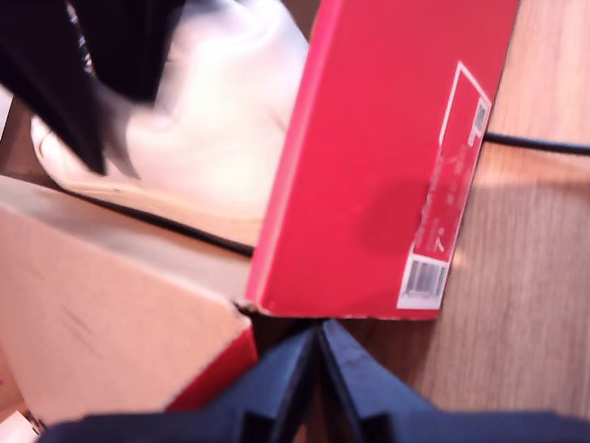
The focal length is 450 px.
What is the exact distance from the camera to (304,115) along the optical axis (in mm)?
101

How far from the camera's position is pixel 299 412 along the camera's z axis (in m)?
0.097

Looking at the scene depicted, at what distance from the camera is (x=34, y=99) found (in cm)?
15.5

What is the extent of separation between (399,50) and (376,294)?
0.071m

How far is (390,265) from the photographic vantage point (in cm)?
14.2

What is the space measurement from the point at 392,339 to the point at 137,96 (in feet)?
0.489

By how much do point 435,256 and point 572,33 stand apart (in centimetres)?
10.7

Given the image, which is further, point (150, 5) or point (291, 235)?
point (150, 5)

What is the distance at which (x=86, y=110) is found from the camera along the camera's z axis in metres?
0.162

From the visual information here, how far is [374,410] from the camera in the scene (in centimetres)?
7.7

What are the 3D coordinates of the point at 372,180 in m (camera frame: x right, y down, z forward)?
(0.021, -0.011, 0.122)

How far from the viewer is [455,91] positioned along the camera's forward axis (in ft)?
0.503

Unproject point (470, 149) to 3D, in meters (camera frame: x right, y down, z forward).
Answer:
(0.069, -0.028, 0.176)

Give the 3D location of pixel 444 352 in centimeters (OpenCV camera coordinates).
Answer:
(6.2, 5.5, 18.5)

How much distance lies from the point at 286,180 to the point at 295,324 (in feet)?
0.129

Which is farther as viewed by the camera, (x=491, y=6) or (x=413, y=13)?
(x=491, y=6)

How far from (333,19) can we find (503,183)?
0.387ft

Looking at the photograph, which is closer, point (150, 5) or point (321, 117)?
point (321, 117)

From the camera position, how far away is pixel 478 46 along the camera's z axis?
6.36 inches

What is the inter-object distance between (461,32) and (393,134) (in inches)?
1.97

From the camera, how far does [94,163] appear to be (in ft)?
0.600
